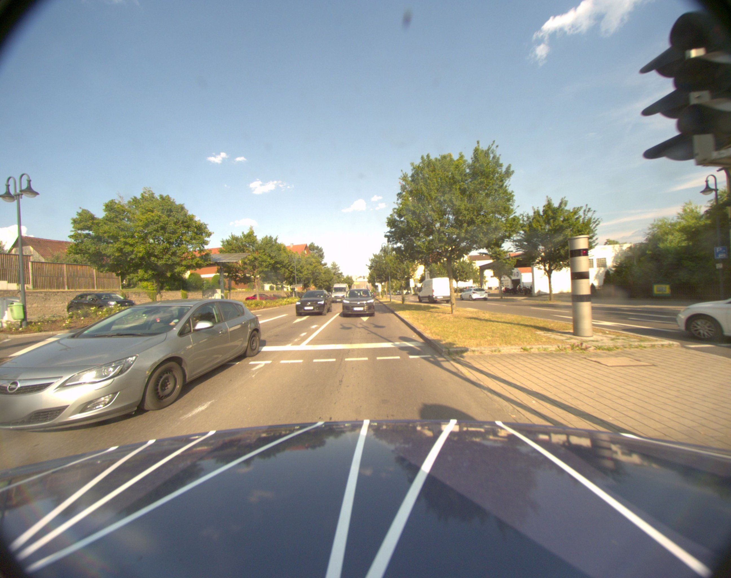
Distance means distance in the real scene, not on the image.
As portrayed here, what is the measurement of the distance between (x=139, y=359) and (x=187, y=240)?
52.8ft

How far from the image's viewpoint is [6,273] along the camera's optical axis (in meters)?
21.1

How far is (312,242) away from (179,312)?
75.7 m

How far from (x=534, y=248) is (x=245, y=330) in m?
23.6

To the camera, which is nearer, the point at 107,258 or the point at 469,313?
the point at 469,313

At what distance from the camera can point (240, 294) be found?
41702 mm

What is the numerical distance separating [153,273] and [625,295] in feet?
108

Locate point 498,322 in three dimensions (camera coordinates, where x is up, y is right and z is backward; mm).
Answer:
(-1252, 5334, -10417)

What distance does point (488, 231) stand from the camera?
1016 centimetres

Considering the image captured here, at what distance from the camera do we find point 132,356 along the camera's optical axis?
3370 millimetres

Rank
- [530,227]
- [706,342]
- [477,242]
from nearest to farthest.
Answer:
[706,342] < [477,242] < [530,227]

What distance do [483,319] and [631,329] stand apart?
4.70 meters

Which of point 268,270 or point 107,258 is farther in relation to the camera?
point 268,270

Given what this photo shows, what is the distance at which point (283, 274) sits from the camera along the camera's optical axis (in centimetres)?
3627

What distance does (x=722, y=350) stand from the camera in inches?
227

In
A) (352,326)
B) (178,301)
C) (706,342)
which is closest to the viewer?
(706,342)

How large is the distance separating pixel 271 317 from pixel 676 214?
37288 millimetres

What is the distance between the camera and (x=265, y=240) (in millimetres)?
26688

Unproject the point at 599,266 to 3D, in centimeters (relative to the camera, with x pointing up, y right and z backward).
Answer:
(274, 2531, -2794)

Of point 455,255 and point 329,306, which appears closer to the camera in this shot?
point 455,255

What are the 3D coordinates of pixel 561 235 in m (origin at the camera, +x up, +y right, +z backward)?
(4.46, 15.47, -20.44)

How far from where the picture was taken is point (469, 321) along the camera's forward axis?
11261 millimetres

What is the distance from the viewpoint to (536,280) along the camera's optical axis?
28.5 m
